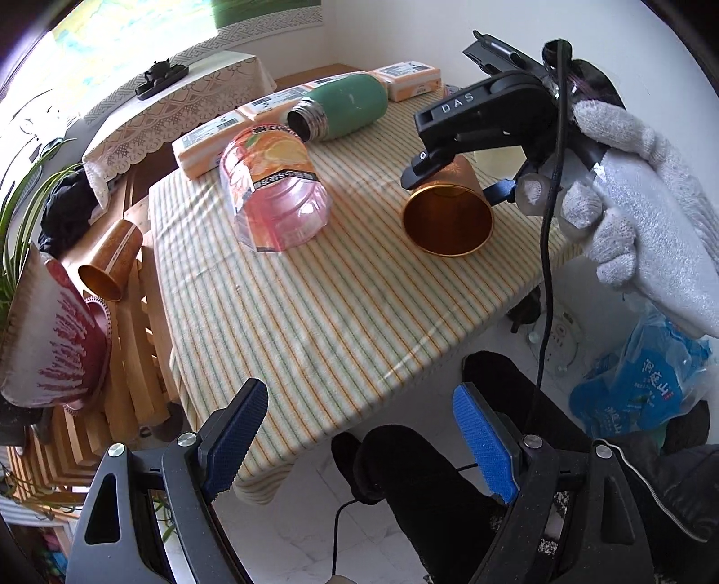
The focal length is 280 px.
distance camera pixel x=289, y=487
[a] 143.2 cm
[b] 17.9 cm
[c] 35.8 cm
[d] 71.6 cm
[d] 71.6 cm
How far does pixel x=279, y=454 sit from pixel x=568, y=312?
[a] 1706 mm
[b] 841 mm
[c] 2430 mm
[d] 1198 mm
[d] 1198 mm
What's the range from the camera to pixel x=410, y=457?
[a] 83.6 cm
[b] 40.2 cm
[b] 40.2 cm
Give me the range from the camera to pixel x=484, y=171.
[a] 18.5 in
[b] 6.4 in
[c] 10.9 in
[c] 10.9 in
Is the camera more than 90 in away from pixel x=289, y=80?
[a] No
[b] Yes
[a] No
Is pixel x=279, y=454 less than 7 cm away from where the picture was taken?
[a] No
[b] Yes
[a] No
